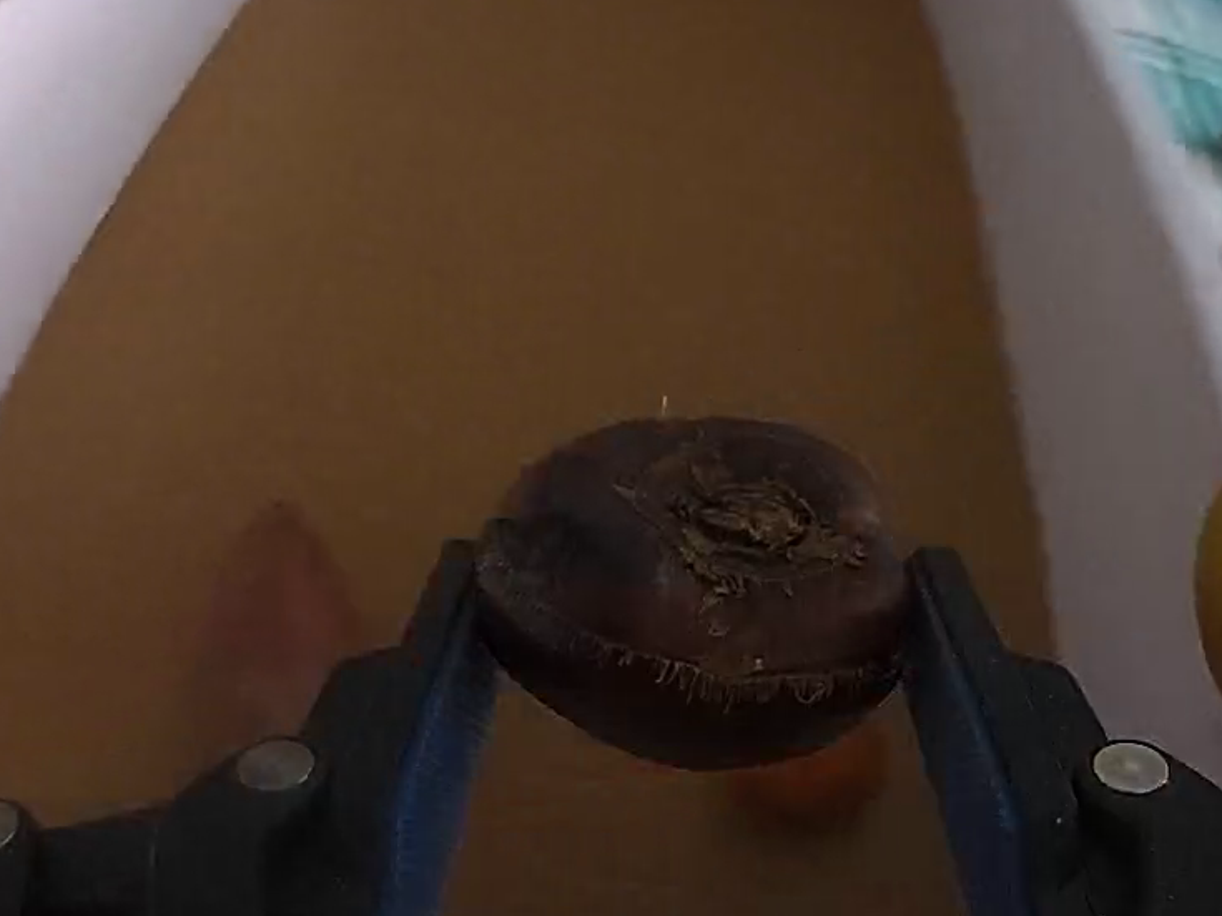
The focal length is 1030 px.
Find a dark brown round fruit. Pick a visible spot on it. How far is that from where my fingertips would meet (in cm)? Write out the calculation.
Where the fingertips would meet: at (691, 573), depth ~ 13.1 cm
Dark brown round fruit: at (692, 587), depth ~ 9.5 cm
Ahead = object depth - fingertip depth = 9.5 - 13.1 = -3.6 cm
Right of the fingertips ~ 0.0 cm
Down from the fingertips ~ -0.8 cm
Total distance = sqrt(ahead**2 + right**2 + down**2) = sqrt((-3.6)**2 + 0.0**2 + (-0.8)**2) = 3.7 cm
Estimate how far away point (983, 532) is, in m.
0.259
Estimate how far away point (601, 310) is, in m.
0.290
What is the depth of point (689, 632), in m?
0.092
